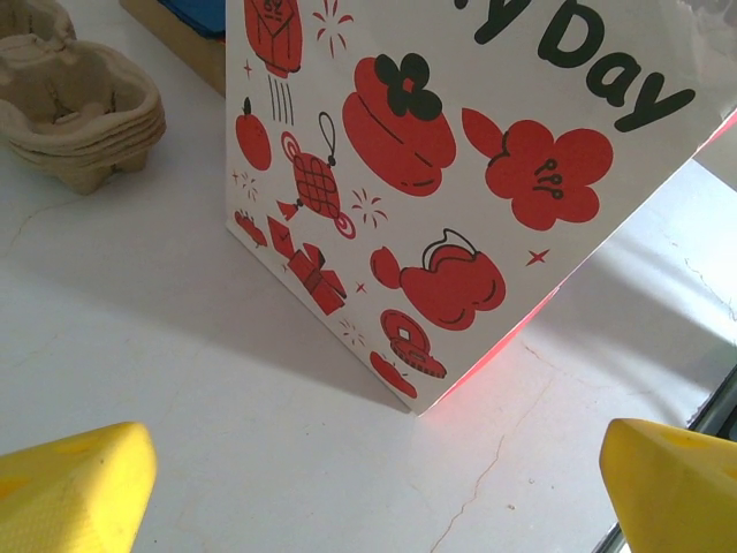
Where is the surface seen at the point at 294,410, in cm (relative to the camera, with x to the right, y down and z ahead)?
(-4.9, 8.7, 29.3)

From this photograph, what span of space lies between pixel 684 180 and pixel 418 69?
549mm

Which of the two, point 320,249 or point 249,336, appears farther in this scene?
point 249,336

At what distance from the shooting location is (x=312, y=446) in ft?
0.930

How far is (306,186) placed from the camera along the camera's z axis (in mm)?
249

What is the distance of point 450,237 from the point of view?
0.637ft

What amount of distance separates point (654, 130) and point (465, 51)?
0.061 meters

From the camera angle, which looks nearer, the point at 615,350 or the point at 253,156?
the point at 253,156

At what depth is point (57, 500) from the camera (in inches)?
2.66

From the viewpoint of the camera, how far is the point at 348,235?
0.247 meters

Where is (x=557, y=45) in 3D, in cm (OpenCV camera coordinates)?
(5.3, -6.5, 12.6)

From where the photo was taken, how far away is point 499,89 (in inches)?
5.68

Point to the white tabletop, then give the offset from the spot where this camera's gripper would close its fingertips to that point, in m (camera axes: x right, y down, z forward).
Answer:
[173, 379], offset (-0.126, 0.031, 0.193)

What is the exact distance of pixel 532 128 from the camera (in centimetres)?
14.4

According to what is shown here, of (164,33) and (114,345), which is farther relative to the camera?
(164,33)

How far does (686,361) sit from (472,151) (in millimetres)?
354

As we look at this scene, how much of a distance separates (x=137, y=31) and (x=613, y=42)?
52.0cm

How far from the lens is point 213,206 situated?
0.372m
